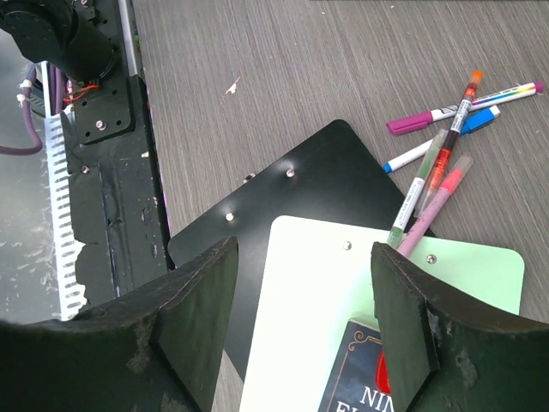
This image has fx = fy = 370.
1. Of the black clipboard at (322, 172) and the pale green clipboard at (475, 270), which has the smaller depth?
the pale green clipboard
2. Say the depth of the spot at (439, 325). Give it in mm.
69 mm
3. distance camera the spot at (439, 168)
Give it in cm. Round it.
31 cm
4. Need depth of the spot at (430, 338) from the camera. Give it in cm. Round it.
7 cm
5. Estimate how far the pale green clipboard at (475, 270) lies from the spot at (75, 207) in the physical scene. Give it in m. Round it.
0.41 m
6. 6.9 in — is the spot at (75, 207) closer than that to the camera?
no
